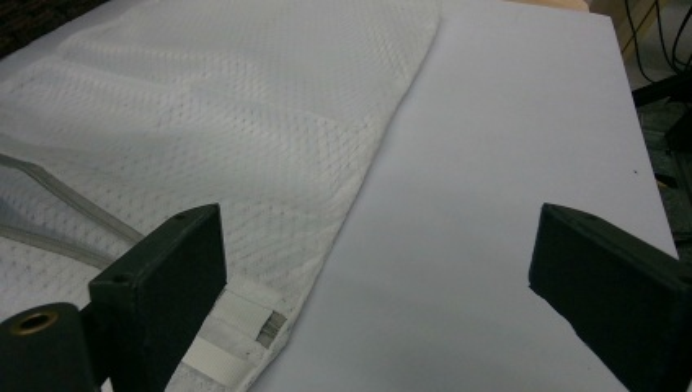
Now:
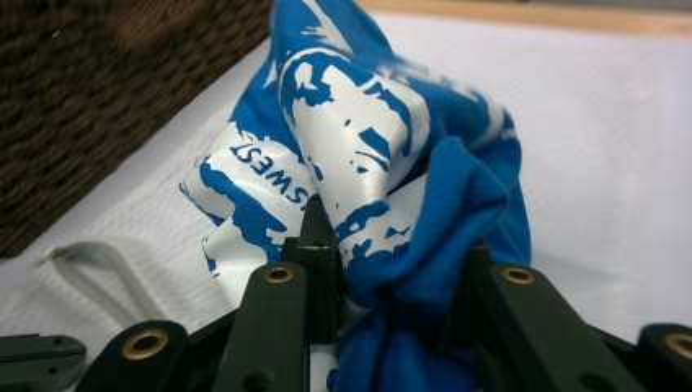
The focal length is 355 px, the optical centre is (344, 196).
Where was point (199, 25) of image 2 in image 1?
out of view
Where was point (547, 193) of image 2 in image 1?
[344, 89]
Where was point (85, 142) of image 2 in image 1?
out of view
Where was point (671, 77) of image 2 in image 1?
[463, 19]
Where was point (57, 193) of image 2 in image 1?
out of view
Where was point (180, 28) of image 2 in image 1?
out of view
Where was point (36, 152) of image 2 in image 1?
out of view
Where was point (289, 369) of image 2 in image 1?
on the gripper
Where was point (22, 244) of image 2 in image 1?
out of view
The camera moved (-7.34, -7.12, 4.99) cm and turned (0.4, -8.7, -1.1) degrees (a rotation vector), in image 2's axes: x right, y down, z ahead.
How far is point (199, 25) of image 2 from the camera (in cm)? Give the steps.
In image 1: out of view, so can't triangulate
Depth by eye ≈ 27.9 cm
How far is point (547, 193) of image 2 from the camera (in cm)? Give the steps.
In image 1: (344, 89)
Lens distortion: small
Corrected for the turn = (344, 89) rotated by (-0.4, 8.7, 1.1) degrees = (400, 91)
Parallax in x = 400 − 547 = -147 px
Pixels from centre = 400 − 344 = 56 px
Depth = (focal length × move right − pixels from centre × move ahead) ÷ parallax = (355 × (-7.34) − 56 × 4.99) ÷ (-147) = (-2605.7 − 279.44) ÷ (-147) = -2885.14 ÷ (-147) = 19.6 cm
